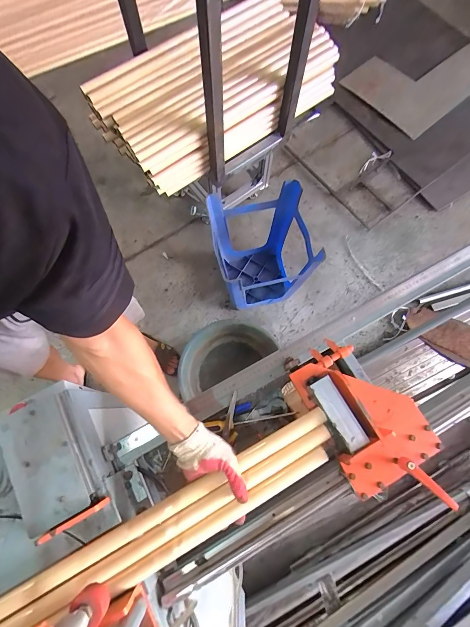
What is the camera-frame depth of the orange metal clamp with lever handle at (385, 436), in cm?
56.3
